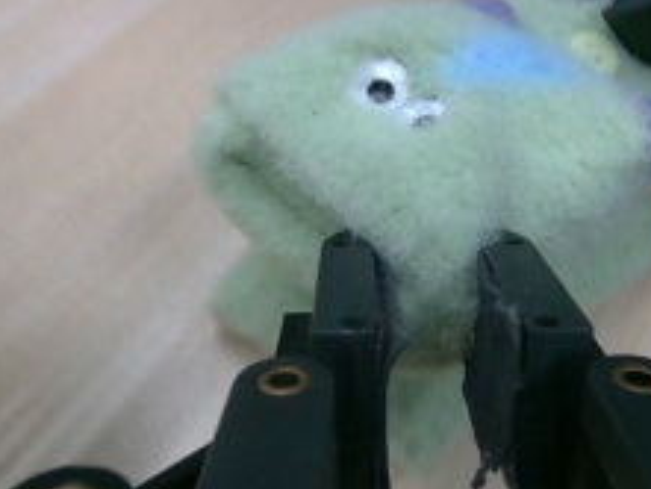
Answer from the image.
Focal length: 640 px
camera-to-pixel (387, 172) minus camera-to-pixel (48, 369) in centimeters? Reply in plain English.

Something like -5.3 cm.

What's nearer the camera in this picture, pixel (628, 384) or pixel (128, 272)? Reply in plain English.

pixel (628, 384)

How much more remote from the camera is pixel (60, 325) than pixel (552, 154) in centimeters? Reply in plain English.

5.0 cm behind.

